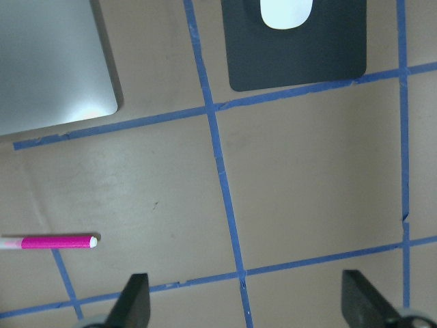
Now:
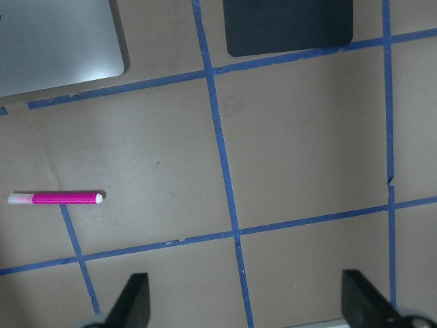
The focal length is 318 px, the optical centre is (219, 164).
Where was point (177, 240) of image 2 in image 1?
[178, 283]
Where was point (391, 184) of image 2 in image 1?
[406, 221]
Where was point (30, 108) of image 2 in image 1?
[16, 148]
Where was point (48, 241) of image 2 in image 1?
[40, 285]
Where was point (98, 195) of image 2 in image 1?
[92, 238]
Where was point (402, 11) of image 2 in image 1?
[420, 41]
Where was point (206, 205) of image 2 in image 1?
[208, 246]
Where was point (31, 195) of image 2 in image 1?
[20, 240]
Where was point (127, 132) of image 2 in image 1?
[122, 173]
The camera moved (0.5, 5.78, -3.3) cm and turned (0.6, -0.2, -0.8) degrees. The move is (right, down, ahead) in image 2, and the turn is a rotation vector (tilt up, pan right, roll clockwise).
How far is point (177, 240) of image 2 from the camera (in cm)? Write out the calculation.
In image 1: (178, 283)
Lens distortion: small
Without the rotation = (178, 283) rotated by (-0.6, 0.2, 0.8) degrees = (177, 286)
Shift in y = 286 - 240 = 46 px
Pixels from centre = 286 - 164 = 122 px
Depth = (focal length × move down - pixels from centre × move ahead) / shift = (318 × 5.78 - 122 × (-3.3)) / 46 = (1838.04 - (-402.6)) / 46 = 2240.64 / 46 = 48.7 cm
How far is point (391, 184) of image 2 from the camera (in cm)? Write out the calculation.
In image 1: (406, 221)
Lens distortion: small
Without the rotation = (406, 221) rotated by (-0.6, 0.2, 0.8) degrees = (407, 227)
Shift in y = 227 - 184 = 43 px
Pixels from centre = 227 - 164 = 63 px
Depth = (focal length × move down - pixels from centre × move ahead) / shift = (318 × 5.78 - 63 × (-3.3)) / 43 = (1838.04 - (-207.9)) / 43 = 2045.94 / 43 = 47.6 cm
